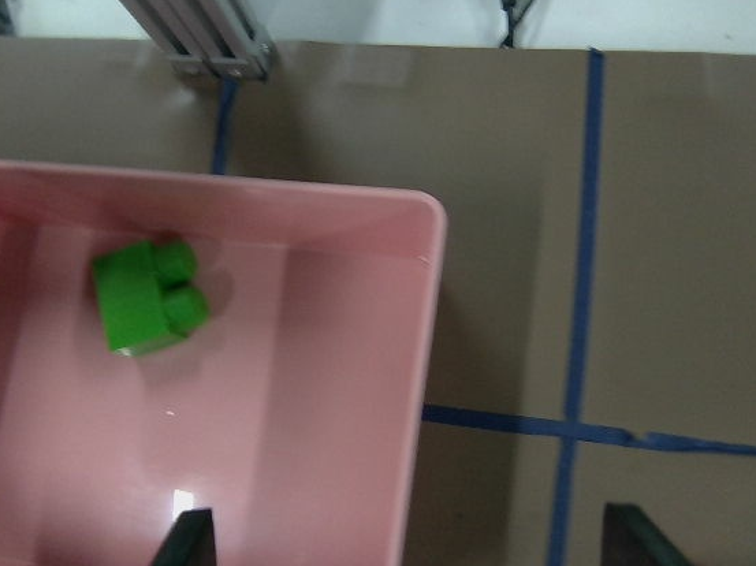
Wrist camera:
Relative to the jaws and in their own frame, the green block is 14.2cm left, 3.3cm up and 23.0cm forward.
